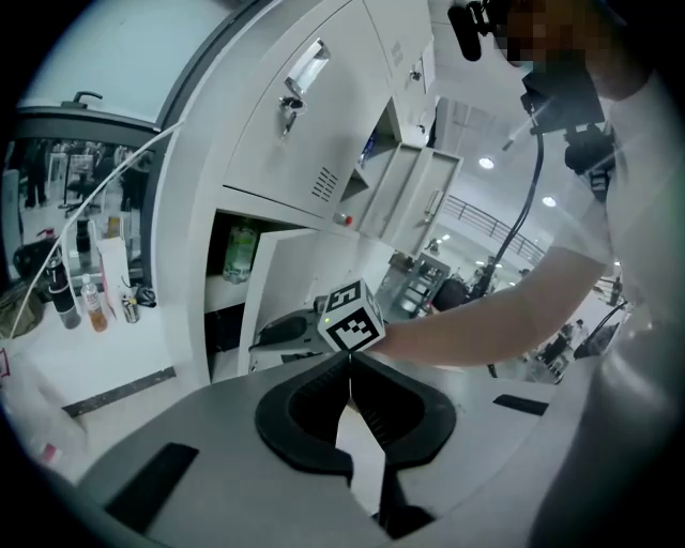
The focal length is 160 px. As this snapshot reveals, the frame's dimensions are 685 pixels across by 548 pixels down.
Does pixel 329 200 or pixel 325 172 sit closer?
pixel 325 172

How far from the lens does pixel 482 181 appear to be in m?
4.31

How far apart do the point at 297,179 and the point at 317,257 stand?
23.5cm

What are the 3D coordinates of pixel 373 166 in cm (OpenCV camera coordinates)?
(11.5, -46.1, 61.4)

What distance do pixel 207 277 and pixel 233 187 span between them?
298mm

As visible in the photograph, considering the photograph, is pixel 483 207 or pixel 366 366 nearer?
pixel 366 366

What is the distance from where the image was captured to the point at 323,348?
7.44 inches

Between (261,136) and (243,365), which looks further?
(243,365)

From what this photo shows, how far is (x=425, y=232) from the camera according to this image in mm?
535

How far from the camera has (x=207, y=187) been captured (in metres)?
0.15

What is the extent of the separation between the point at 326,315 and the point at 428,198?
56.4 centimetres

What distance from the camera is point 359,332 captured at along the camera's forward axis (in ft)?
0.61

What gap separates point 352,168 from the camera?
1.249ft

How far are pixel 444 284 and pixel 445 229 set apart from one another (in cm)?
485.7

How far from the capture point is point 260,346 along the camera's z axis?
0.20m

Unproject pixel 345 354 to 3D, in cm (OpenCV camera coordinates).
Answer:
(-0.1, 5.2, 9.8)

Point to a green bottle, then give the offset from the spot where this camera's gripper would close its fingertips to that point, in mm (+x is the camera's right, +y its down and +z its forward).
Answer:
[241, 252], offset (-271, -108, 254)

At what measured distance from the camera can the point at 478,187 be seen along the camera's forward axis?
14.524ft
